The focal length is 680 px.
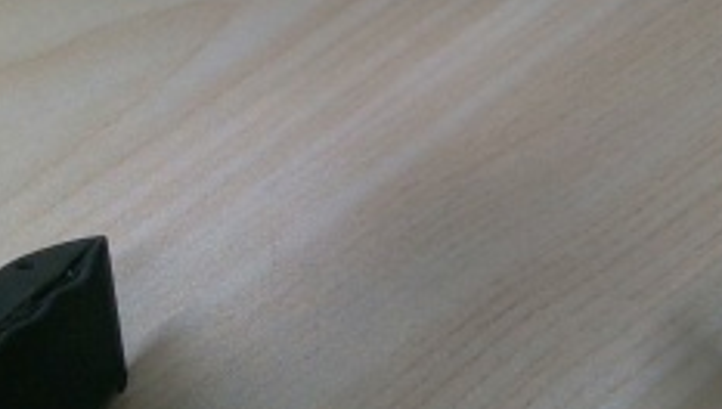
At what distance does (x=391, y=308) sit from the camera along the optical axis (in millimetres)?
105

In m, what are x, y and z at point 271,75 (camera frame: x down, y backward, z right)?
(-0.024, -0.127, -0.017)

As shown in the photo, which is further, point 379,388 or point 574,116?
point 574,116

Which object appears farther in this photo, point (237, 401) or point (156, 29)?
point (156, 29)

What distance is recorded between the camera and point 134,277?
0.359 ft

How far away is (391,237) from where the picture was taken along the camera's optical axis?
0.364ft

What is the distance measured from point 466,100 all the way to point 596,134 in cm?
2.4

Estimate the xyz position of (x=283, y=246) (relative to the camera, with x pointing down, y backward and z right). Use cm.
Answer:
(0.7, -11.1, -1.3)

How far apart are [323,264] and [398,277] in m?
0.012

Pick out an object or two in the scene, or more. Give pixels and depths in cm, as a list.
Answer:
- wooden table (419,140): 11.9 cm

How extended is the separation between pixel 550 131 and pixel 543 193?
13mm

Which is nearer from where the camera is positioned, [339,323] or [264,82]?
[339,323]

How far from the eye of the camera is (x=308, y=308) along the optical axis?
0.106m

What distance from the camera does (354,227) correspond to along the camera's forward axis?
112 millimetres

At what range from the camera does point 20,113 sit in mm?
125

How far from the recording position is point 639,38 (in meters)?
0.128

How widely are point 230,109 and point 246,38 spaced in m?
0.017

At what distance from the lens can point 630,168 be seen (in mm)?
115
